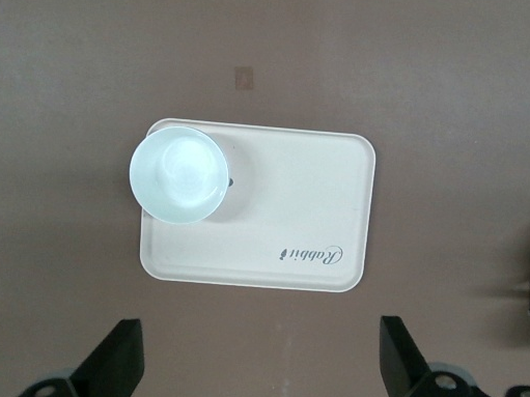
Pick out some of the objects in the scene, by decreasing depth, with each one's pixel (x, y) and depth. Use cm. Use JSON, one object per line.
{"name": "white rectangular tray", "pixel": [295, 213], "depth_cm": 55.5}
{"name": "white bowl", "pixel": [178, 174], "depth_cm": 52.5}

